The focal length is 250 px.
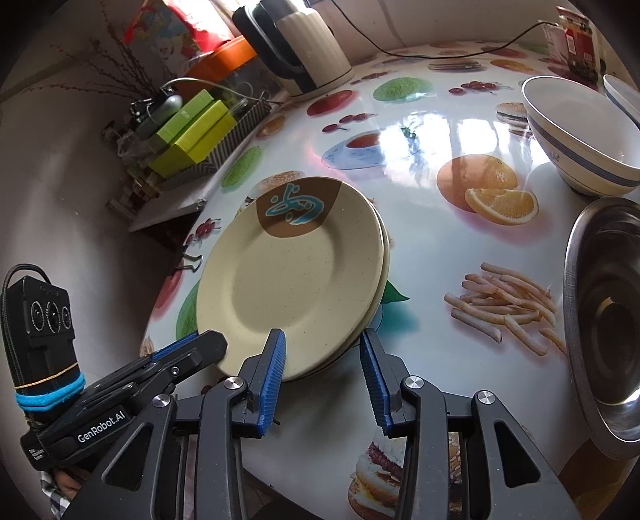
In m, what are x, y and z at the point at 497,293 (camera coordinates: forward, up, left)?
(0.108, -0.012, -0.096)

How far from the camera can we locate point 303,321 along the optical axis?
0.136 meters

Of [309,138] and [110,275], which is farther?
[110,275]

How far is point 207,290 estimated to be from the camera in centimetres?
17.9

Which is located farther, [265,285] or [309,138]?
[309,138]

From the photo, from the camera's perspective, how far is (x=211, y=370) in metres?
0.183

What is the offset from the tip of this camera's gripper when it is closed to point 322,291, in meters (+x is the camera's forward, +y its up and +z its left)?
(0.010, 0.026, 0.000)

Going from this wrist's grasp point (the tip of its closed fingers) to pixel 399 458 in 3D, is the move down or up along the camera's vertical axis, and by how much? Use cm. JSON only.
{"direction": "down", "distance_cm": 5.8}

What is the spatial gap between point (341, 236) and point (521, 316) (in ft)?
0.375

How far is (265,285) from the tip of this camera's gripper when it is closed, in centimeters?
5.9

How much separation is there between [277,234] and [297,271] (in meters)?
0.041

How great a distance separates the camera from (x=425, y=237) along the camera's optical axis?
14.7 cm

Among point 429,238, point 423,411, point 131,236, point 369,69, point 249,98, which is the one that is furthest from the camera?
point 131,236

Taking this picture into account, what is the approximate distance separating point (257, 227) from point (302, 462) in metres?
0.173

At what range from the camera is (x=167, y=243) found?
927 mm

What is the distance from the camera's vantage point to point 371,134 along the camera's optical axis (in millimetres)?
230

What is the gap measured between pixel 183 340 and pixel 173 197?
0.535m

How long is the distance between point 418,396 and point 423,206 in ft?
0.429

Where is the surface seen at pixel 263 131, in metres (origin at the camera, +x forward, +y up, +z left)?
(0.396, 0.262, 0.105)

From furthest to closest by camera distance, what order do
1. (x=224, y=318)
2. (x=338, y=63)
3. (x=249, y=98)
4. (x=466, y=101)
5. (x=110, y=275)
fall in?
(x=110, y=275), (x=249, y=98), (x=338, y=63), (x=466, y=101), (x=224, y=318)

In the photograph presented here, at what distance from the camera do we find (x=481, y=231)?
12.8 cm

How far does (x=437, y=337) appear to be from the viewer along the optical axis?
11.6cm

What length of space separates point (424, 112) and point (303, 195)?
176 mm

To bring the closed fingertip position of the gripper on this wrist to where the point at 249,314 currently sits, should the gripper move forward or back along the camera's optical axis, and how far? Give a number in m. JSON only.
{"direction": "forward", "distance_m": 0.032}

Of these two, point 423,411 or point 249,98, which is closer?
point 423,411

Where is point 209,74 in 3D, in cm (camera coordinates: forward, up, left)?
(40.0, 47.0, 26.4)

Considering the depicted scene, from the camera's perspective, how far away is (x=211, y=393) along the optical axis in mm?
70
